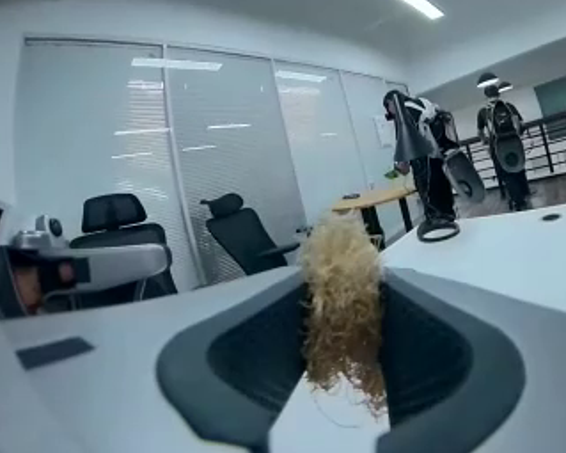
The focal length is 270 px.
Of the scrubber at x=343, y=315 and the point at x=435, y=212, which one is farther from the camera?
The point at x=435, y=212.
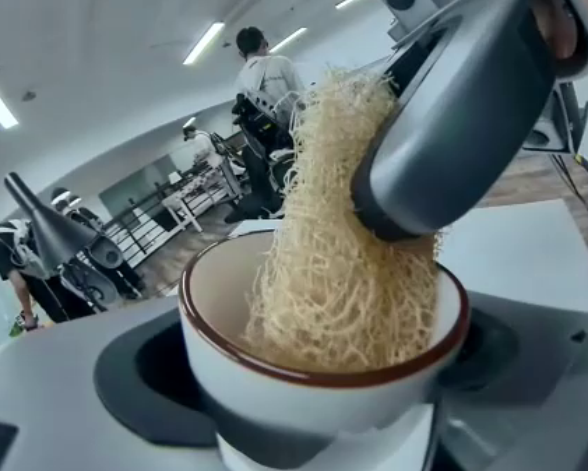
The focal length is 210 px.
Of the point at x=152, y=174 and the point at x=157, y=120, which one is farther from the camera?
The point at x=152, y=174.
